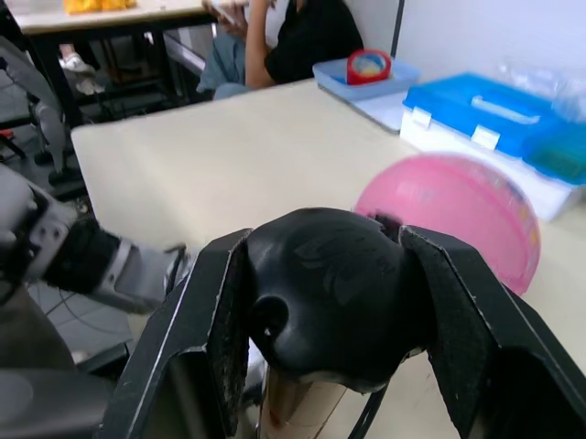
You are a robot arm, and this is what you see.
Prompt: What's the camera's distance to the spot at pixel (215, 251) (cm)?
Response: 7.8 centimetres

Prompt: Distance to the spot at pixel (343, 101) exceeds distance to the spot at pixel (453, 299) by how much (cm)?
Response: 76.3 centimetres

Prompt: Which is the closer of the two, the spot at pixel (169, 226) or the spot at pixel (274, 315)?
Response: the spot at pixel (274, 315)

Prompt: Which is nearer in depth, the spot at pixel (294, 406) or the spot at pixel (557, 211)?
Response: the spot at pixel (294, 406)

